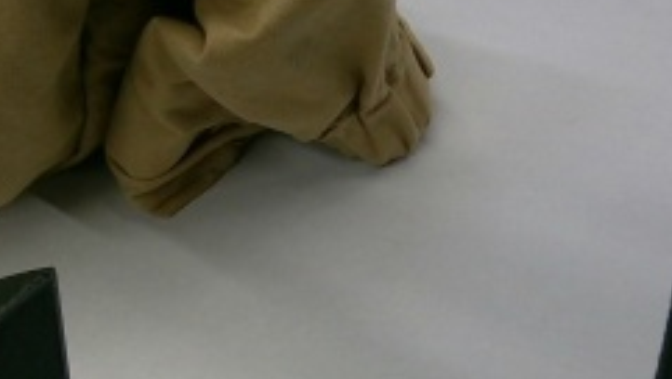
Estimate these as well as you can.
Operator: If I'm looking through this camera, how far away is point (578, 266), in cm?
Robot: Point (578, 266) sits about 17.7 centimetres away.
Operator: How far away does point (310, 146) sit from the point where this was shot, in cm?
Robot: Somewhere near 22.7 centimetres.
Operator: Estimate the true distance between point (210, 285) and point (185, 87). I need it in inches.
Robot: Somewhere around 2.4 inches.
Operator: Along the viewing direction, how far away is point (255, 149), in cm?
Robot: The camera is 23.0 centimetres from point (255, 149).
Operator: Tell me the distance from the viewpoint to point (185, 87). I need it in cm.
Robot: Depth: 17.8 centimetres.
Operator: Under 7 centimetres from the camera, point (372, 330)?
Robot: No
